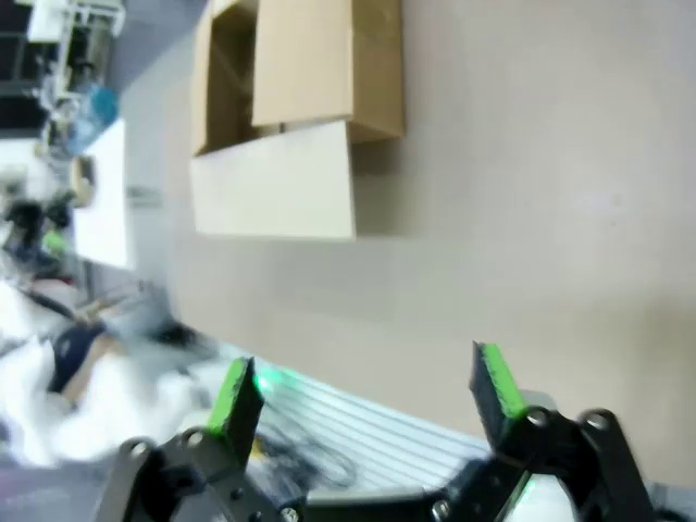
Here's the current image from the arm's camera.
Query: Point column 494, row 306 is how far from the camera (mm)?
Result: about 414 millimetres
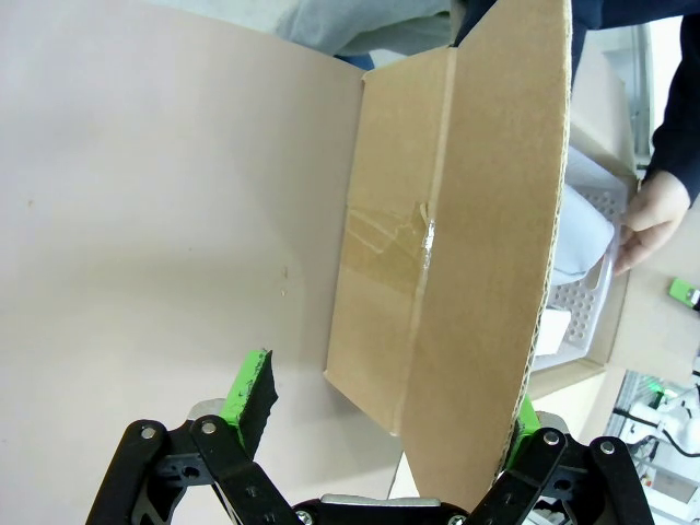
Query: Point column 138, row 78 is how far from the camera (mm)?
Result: about 217 millimetres
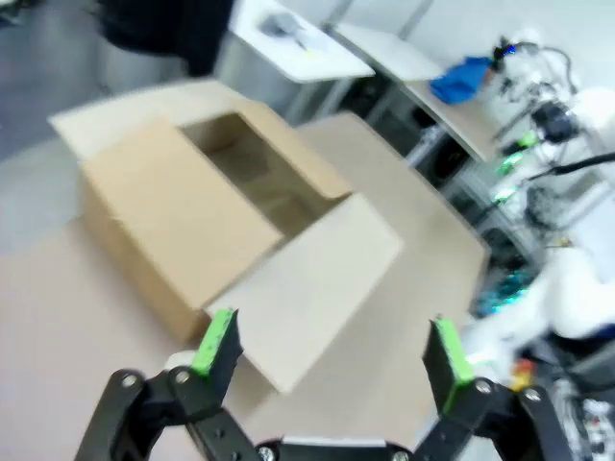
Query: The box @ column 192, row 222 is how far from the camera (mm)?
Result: about 397 millimetres
